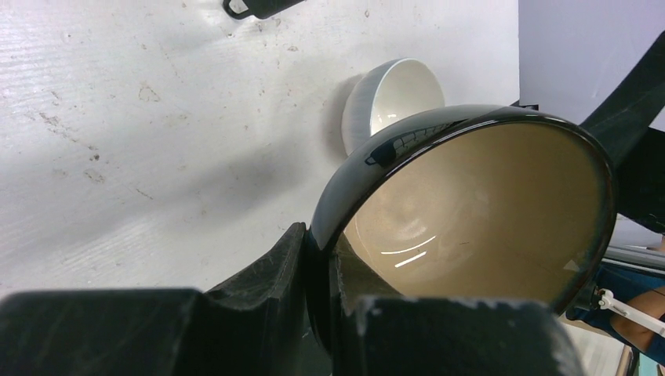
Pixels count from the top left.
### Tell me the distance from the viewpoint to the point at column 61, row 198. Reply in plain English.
The distance between the lens and the point at column 61, row 198 is 18.9 cm.

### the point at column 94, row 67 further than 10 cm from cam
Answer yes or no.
yes

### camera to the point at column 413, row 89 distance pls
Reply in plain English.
The distance from the camera to the point at column 413, row 89 is 32.7 cm.

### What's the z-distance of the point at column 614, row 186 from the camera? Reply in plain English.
The z-distance from the camera to the point at column 614, row 186 is 12.3 cm.

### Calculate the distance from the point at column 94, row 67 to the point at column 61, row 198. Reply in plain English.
The segment joining the point at column 94, row 67 and the point at column 61, row 198 has a length of 7.7 cm.

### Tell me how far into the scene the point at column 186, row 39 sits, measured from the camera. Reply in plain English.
The z-distance from the camera to the point at column 186, row 39 is 22.3 cm.

